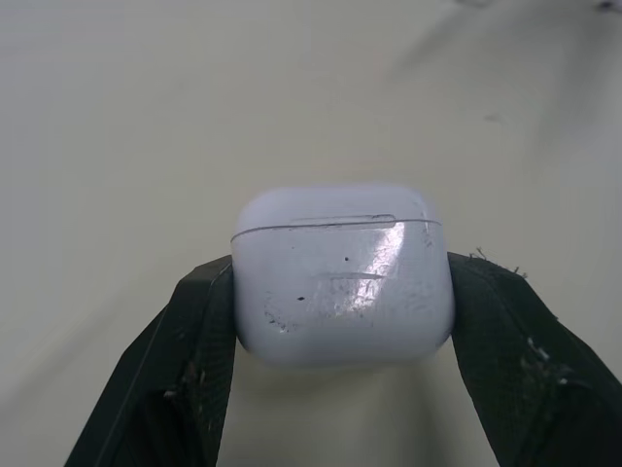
**Question:** For this image, determine the depth of the surface at (445, 330). (Unit: millimetres)
**Answer:** The surface at (445, 330) sits about 83 millimeters away.

**Question:** The surface at (172, 323) — depth in millimetres?
**Answer:** It's roughly 68 millimeters from the lens.

**Question:** Measure the straight-line distance from the white earbud case at (341, 276) to the surface at (445, 330). (Unit: millimetres)
**Answer:** About 26 millimeters.

**Question:** Pick the farther one: the surface at (586, 367) or the white earbud case at (341, 276).
**Answer:** The white earbud case at (341, 276), by depth.

**Question:** Please report the distance between the lens and the surface at (527, 326). (Unit: millimetres)
**Answer:** The depth is 65 millimeters.

**Question:** How do the surface at (396, 364) and the surface at (149, 377) compare, which is closer to the camera?
**Answer:** The surface at (149, 377), it seems.

